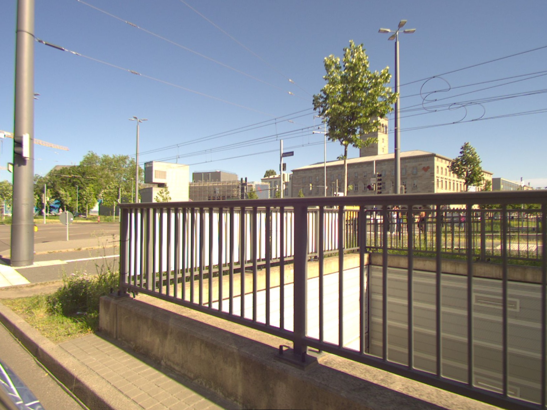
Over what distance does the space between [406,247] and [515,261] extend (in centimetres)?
234

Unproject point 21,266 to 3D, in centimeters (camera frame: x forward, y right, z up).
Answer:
(858, -631, -149)

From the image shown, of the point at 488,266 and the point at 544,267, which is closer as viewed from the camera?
the point at 544,267

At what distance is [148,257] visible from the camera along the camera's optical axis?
10157mm

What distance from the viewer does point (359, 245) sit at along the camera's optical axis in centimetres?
779

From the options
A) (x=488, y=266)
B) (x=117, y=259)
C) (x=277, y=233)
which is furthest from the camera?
(x=117, y=259)

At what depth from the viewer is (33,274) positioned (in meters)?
7.58

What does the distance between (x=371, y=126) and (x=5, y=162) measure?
31.2 feet

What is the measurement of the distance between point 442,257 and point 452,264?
0.77 feet

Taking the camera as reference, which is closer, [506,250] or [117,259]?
[506,250]

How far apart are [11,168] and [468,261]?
10.7m

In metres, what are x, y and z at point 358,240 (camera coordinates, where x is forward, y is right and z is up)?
(7.78, 1.95, -0.78)

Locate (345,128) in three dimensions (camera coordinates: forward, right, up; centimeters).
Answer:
(971, 205, 211)

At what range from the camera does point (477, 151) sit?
21267 mm

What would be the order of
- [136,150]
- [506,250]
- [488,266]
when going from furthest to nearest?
[136,150] → [506,250] → [488,266]

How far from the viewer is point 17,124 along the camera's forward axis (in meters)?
8.61

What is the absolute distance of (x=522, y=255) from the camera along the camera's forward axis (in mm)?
7107

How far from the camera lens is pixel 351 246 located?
24.7ft

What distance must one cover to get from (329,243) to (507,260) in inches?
146

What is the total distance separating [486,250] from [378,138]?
12.7 ft

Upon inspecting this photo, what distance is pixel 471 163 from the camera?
21110mm

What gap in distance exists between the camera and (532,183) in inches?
53.8

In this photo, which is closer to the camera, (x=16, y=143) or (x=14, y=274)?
(x=14, y=274)
